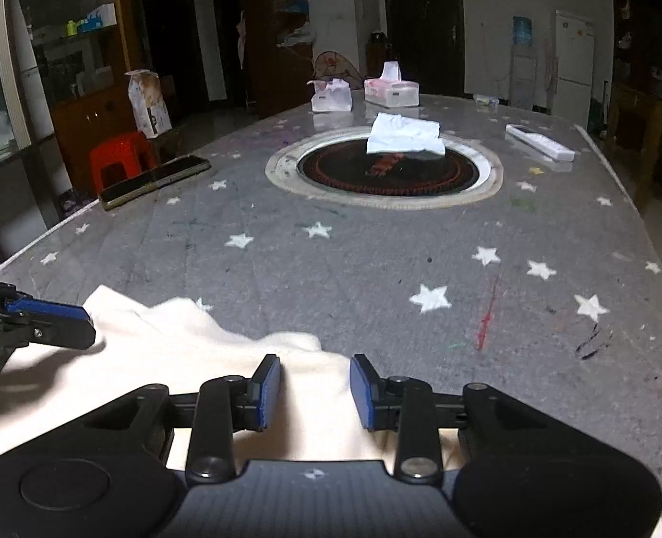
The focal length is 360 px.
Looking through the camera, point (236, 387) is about 3.7 in away.
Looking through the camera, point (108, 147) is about 63.1 in away.
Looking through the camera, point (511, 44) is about 133.7 in away.
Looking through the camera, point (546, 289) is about 8.9 in away.
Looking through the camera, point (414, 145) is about 19.7 in away.
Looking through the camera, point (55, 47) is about 53.4 in away.
